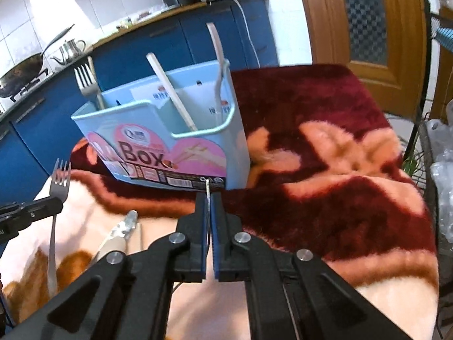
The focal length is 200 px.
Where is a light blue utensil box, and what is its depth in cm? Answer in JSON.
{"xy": [142, 139], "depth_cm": 17.6}
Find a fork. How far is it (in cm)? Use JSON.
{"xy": [87, 84], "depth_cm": 22.7}
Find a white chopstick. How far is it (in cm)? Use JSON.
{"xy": [151, 57], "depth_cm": 18.7}
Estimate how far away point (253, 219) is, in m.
0.156
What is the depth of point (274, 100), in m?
0.291
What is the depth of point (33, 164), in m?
0.576
